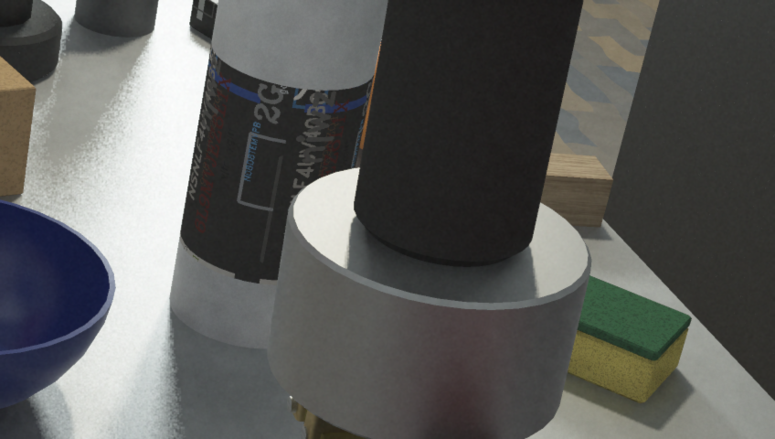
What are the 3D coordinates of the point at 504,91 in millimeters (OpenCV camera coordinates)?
(25, -27, 424)

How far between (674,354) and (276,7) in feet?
1.04

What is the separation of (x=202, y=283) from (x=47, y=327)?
94 millimetres

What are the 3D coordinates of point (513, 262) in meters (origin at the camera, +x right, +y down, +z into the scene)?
(0.029, 0.010, 0.451)

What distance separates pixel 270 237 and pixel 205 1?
0.46 metres

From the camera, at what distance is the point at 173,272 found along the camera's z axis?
1.14 metres

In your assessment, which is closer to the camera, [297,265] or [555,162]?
[297,265]

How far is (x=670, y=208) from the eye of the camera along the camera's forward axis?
67.71 inches

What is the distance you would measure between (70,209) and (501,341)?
2.571 feet

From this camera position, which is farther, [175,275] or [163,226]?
[163,226]

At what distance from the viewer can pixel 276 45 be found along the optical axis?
1.01 metres

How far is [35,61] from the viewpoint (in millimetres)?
1335

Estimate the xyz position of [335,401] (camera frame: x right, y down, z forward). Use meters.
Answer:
(-0.012, 0.041, 0.445)

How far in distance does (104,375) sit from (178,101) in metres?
0.37

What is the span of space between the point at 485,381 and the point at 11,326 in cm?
63.2

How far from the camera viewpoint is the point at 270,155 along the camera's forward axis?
1033mm

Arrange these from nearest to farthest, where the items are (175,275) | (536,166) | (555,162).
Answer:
1. (536,166)
2. (175,275)
3. (555,162)

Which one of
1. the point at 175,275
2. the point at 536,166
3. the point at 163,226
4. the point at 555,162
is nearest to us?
the point at 536,166

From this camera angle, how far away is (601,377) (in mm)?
1115

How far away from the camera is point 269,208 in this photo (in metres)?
1.05

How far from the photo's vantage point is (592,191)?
1.30m

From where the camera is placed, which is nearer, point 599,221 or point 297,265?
point 297,265

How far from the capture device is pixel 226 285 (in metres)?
1.07
